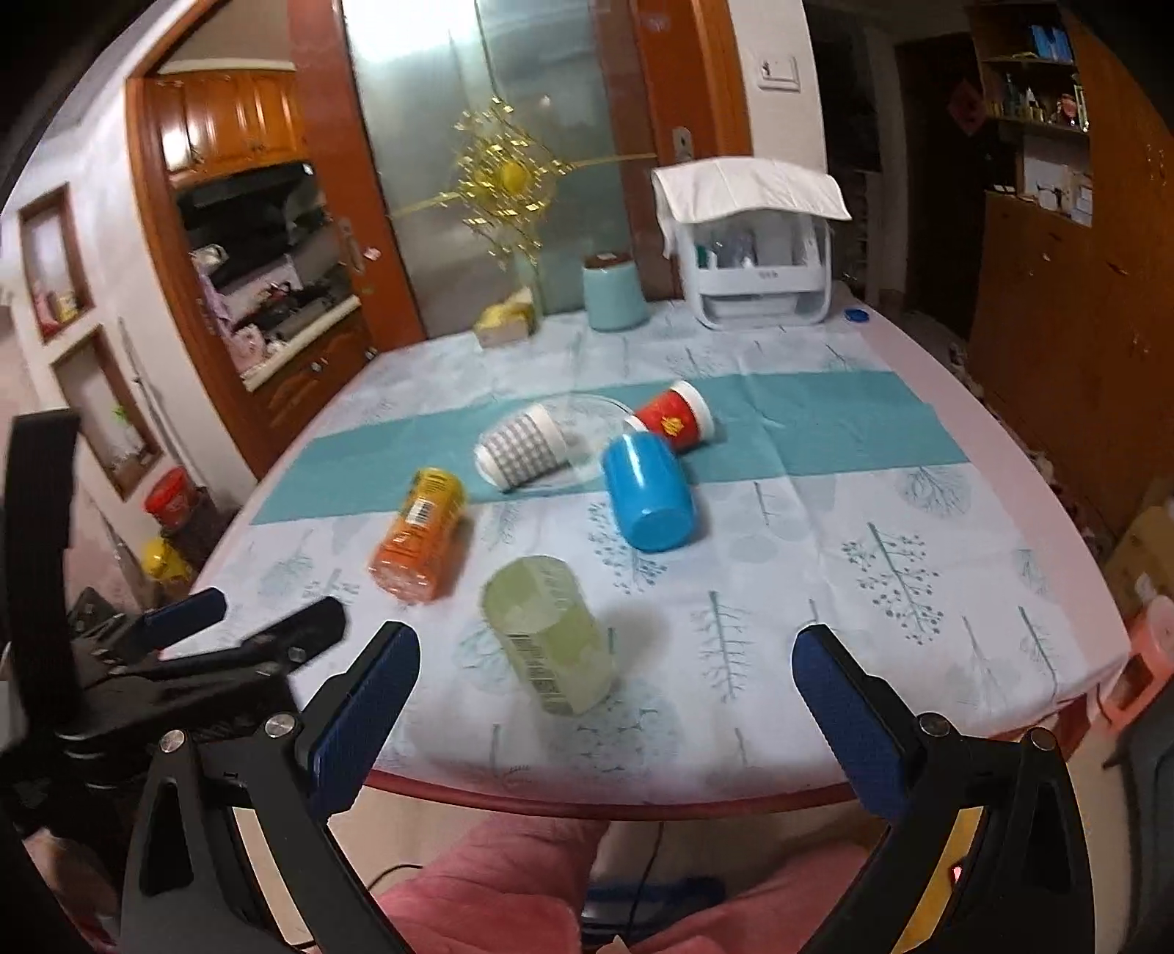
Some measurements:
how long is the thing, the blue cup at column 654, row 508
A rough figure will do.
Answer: approx. 116 mm
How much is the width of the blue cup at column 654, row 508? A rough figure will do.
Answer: approx. 68 mm
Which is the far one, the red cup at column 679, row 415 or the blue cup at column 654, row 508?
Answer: the red cup
